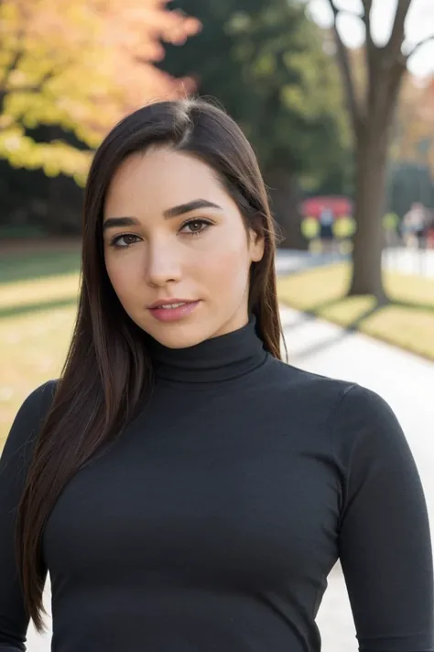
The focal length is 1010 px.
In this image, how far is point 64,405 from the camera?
2023 millimetres

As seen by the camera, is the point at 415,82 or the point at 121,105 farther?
the point at 415,82

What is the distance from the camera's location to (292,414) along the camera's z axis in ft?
6.21

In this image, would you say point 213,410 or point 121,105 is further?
point 121,105

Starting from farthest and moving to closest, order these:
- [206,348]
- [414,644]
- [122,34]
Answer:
[122,34], [206,348], [414,644]

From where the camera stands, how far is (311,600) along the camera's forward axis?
1.80 m

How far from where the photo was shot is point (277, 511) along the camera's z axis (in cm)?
176

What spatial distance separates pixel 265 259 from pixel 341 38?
15.5m

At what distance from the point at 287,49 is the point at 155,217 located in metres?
30.5

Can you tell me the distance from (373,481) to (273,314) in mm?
612

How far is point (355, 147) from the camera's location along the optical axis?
16875 millimetres

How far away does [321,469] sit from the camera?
5.91 feet

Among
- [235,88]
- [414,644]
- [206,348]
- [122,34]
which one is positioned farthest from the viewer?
[235,88]

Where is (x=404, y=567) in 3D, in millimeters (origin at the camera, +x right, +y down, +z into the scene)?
(325, 418, 1748)

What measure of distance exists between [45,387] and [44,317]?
12.7 meters

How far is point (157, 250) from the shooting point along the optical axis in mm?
1898

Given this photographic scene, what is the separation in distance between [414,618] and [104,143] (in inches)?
41.7

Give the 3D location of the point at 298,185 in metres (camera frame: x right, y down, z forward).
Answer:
(3.02, -5.23, 37.59)

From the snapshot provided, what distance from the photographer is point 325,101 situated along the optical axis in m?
32.5

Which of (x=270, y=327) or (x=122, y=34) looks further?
(x=122, y=34)

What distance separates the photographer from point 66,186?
42625 millimetres

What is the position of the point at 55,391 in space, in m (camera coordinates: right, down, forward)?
(-0.33, 0.13, 2.07)

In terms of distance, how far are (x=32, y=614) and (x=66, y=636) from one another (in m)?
0.18
